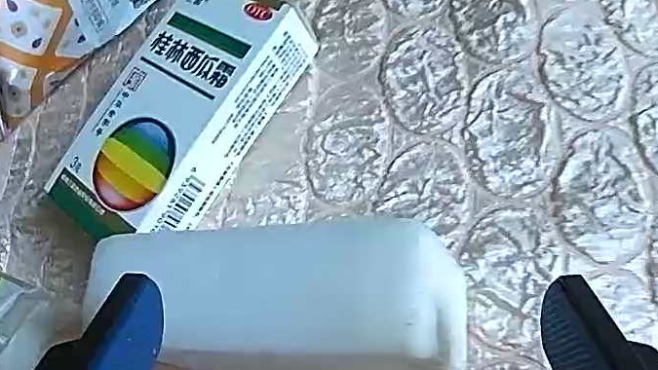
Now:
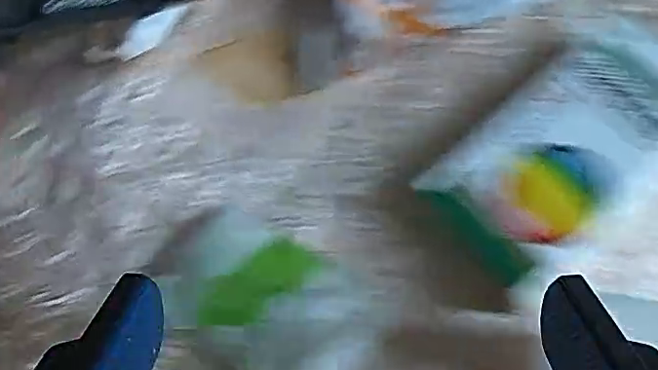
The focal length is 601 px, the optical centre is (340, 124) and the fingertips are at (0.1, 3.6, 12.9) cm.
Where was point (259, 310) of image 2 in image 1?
out of view
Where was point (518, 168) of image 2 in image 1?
[100, 150]
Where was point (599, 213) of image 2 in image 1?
[176, 169]
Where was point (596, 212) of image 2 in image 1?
[174, 169]
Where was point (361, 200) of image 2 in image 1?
[29, 219]
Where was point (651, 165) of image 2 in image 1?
[223, 109]
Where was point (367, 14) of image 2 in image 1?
[19, 63]
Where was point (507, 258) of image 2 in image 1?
[104, 233]
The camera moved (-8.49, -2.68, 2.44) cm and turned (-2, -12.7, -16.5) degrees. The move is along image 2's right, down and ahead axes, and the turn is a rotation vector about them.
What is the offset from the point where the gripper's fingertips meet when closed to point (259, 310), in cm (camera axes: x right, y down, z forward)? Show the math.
Match in image 1: out of view, so can't triangulate
Depth by eye ≈ 20.3 cm
Right of the camera ≈ -2.8 cm
Down from the camera ≈ 6.6 cm
Offset = (right, down, depth) − fingertips = (-2.8, 6.6, 20.3) − (0.1, 3.6, 12.9) = (-2.9, 3.0, 7.4) cm
Between the fingers? no
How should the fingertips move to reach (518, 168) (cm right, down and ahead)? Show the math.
Match in image 1: (100, 150)
Lens distortion: large, but it mostly cancels out here
Without the rotation = (100, 150) rotated by (2, 12.7, 16.5) degrees = (247, 82)
Parallax in x = 247 − 518 = -271 px
Pixels from centre = 247 − 340 = -93 px
Depth = (focal length × move right − pixels from centre × move ahead) / parallax = (601 × (-8.49) − (-93) × 2.44) / (-271) = (-5102.49 − (-226.92)) / (-271) = -4875.57 / (-271) = 18.0 cm
Right of the camera ≈ 5.5 cm
Down from the camera ≈ 1.4 cm
Offset = (right, down, depth) − fingertips = (5.5, 1.4, 18.0) − (0.1, 3.6, 12.9) = (5.4, -2.2, 5.1) cm
Between the fingers? no
